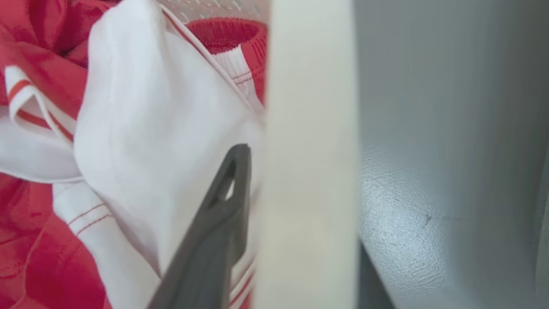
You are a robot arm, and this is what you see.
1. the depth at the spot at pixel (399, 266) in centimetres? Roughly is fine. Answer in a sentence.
Its depth is about 40 cm.
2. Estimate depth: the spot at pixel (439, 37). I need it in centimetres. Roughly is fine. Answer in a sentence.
That's 41 cm.
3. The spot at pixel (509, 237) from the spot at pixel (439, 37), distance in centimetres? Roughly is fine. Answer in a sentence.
I'd say 23 cm.
